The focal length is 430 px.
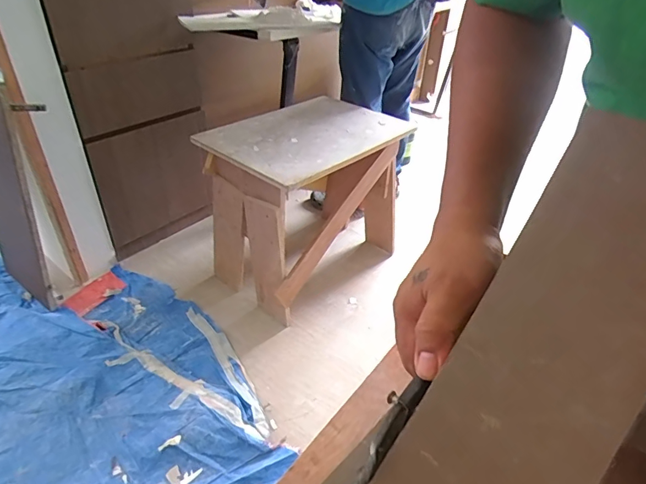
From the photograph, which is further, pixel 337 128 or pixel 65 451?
pixel 337 128

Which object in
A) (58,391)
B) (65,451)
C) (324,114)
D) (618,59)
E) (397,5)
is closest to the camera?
(618,59)

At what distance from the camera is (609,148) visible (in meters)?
0.238

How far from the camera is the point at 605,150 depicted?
23.9cm

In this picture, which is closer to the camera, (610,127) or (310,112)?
(610,127)

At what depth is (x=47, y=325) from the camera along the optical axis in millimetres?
1316

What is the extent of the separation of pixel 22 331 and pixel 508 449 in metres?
1.464

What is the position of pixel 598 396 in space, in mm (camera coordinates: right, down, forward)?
(146, 82, 230)

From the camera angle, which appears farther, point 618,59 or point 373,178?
point 373,178

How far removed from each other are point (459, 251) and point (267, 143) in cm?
102.8

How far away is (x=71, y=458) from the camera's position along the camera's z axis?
104.5 centimetres

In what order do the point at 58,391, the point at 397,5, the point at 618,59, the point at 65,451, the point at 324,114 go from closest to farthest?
the point at 618,59
the point at 65,451
the point at 58,391
the point at 397,5
the point at 324,114

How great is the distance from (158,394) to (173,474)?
222 mm

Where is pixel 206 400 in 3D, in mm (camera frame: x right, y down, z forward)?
(-308, 417, 1142)

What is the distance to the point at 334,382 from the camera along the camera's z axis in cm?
124.0

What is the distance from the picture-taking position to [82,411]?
113.1 cm

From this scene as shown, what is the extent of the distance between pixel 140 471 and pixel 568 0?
117.3 cm

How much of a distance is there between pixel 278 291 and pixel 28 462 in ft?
2.392

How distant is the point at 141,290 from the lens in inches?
60.05

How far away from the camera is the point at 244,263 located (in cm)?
146.1

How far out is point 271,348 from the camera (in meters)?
1.340

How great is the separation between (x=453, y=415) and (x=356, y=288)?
4.305ft

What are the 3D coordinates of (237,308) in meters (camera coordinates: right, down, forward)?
(-0.288, 0.223, 1.463)
